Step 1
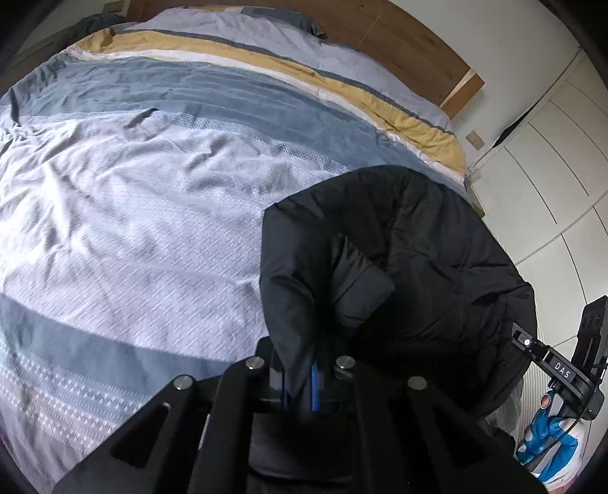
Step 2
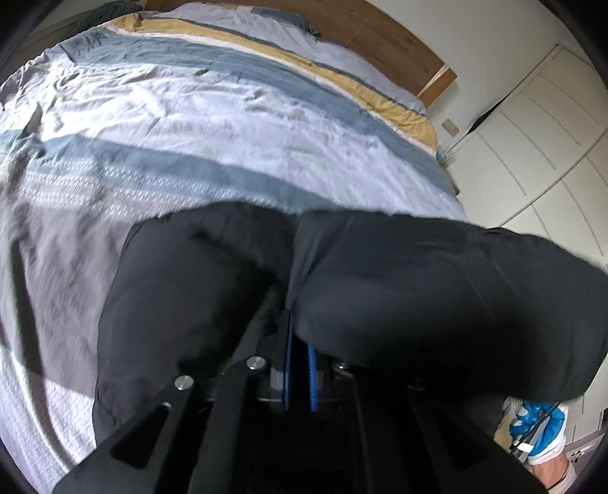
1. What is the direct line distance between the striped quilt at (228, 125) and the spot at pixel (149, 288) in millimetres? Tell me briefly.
Straight line: 303 millimetres.
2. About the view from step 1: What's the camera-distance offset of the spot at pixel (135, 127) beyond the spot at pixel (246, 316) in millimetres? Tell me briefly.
38 millimetres farther.
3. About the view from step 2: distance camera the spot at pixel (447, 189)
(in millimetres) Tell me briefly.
Roughly 765 millimetres.
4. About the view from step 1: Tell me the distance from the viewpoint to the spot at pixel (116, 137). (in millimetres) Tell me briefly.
I'd say 219 millimetres.
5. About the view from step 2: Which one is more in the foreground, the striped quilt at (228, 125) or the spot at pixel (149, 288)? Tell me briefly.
The spot at pixel (149, 288) is closest.
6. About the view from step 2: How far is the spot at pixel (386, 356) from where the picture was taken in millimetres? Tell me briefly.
It's 93 millimetres away.
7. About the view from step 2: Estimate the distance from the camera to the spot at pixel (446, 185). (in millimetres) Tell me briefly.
Close to 794 millimetres.
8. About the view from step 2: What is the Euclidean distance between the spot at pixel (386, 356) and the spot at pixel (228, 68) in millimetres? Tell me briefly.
It comes to 650 millimetres.
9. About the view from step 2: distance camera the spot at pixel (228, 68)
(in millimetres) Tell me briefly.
425 millimetres.
